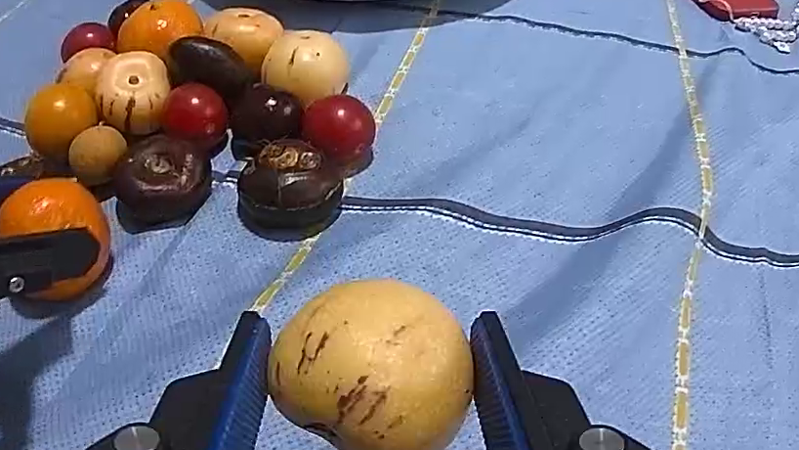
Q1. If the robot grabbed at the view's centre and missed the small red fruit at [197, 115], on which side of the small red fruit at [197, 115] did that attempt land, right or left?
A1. right

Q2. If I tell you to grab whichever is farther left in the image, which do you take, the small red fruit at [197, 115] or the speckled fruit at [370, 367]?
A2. the small red fruit

